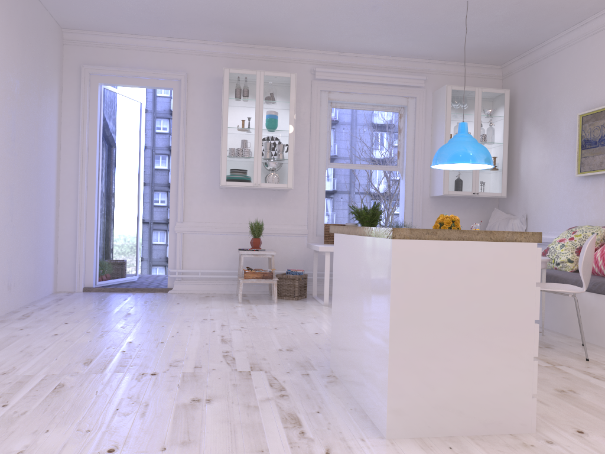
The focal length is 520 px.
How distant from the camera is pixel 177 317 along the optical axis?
4.55 metres

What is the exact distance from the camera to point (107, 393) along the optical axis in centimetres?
254

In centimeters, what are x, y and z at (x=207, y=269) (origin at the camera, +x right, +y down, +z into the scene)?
(-112, 50, 617)

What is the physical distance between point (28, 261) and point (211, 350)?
2.59 m

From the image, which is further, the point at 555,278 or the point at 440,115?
the point at 440,115

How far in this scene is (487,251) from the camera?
7.06ft

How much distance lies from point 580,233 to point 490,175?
1681 millimetres

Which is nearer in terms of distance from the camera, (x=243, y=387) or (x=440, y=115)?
(x=243, y=387)

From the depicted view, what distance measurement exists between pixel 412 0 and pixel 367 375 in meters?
3.77

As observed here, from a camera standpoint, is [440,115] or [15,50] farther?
[440,115]

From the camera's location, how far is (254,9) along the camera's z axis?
202 inches

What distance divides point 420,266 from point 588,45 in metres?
4.36

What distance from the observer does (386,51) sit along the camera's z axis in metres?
6.24

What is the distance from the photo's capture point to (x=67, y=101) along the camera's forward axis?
5896 mm

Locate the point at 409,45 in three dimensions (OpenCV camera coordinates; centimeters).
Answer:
(123, -209, 601)

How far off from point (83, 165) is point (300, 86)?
8.80 feet

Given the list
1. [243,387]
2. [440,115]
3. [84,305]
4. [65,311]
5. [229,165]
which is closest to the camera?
[243,387]

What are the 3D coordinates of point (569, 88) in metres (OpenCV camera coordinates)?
(2.78, -1.45, 5.47)

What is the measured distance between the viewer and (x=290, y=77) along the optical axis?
591cm

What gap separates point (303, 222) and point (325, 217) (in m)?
3.49

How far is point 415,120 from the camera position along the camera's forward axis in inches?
260

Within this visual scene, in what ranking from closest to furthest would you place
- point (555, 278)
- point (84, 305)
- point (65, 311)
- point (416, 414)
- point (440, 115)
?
1. point (416, 414)
2. point (555, 278)
3. point (65, 311)
4. point (84, 305)
5. point (440, 115)

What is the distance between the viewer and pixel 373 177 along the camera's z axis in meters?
9.95
